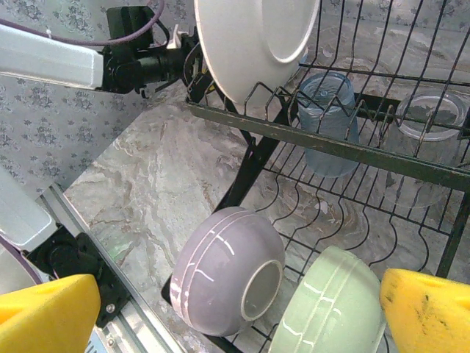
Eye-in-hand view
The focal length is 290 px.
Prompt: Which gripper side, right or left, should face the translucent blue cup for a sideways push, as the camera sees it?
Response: right

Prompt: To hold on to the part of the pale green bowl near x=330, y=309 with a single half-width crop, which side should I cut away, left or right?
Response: left

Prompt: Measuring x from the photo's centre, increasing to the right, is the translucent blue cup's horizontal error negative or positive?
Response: positive

